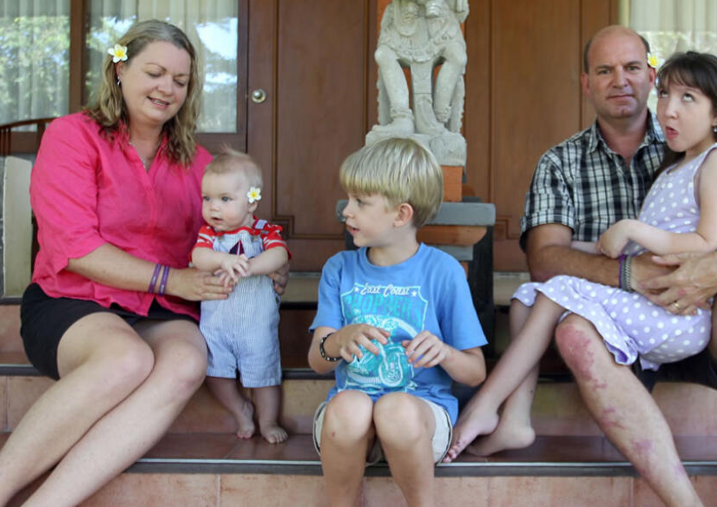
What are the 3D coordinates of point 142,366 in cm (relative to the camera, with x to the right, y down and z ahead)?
(-54, 29, 203)

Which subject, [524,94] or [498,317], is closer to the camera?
[498,317]

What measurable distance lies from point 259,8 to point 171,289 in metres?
3.04

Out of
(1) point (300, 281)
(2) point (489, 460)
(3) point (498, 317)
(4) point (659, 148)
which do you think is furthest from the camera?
(1) point (300, 281)

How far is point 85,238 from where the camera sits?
7.16ft

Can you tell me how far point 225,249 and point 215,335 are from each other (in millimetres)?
249

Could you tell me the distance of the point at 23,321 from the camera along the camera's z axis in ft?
7.58

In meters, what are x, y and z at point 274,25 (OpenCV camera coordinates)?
(-0.51, -1.39, 4.82)

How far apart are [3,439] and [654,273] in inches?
76.3

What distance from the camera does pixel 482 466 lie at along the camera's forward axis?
2.03 meters

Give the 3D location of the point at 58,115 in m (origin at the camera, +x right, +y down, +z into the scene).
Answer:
(-1.96, -0.91, 5.25)

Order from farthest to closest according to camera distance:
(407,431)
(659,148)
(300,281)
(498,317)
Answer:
1. (300,281)
2. (498,317)
3. (659,148)
4. (407,431)

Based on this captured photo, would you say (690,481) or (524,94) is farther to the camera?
(524,94)

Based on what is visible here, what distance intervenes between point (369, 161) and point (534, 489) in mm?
942

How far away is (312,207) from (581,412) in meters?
2.70

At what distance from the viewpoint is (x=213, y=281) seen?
2189 mm

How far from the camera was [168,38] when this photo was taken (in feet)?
7.56

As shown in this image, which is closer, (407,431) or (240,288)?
(407,431)

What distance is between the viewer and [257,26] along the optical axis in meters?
4.84

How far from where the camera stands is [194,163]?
98.2 inches

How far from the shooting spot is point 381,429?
1.78m

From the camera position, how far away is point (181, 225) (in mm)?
2424

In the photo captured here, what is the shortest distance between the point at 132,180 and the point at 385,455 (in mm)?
1091
